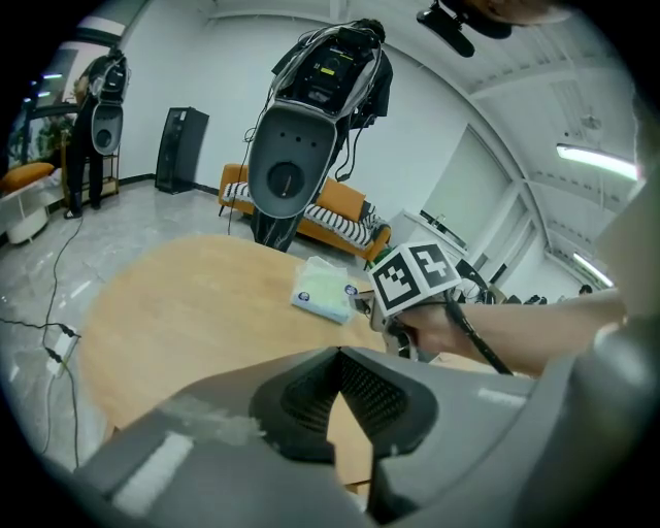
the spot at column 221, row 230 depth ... 115.7 cm.
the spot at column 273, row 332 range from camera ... 25.1 cm.
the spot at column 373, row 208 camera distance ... 185.6 cm.
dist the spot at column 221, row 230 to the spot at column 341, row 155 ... 149.5 cm.
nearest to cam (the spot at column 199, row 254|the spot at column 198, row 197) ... The spot at column 199, row 254.
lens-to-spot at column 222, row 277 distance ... 28.8 cm.
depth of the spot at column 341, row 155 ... 154.8 cm.
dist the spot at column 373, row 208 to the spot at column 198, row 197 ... 221.0 cm.
